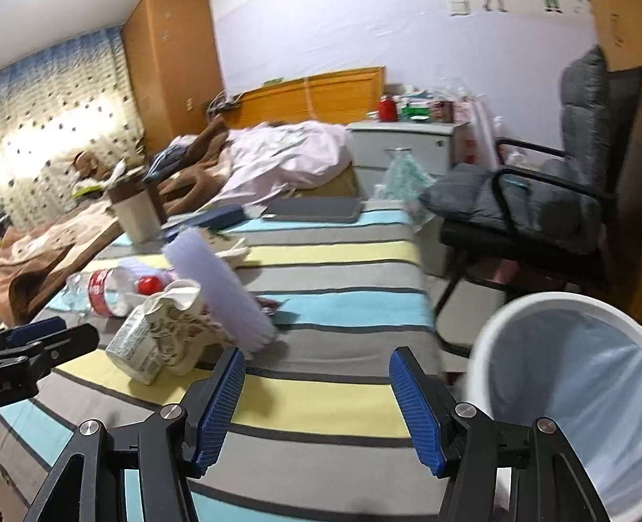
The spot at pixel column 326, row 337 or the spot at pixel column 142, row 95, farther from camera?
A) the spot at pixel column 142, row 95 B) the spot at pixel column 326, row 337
A

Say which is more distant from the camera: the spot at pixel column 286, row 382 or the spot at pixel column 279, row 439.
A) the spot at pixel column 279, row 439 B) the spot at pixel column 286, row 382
B

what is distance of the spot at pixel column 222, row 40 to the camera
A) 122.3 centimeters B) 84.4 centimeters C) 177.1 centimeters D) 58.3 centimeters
C

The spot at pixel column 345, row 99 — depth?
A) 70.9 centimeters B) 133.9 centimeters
B

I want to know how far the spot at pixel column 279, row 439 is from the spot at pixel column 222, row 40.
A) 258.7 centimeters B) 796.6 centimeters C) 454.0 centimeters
A

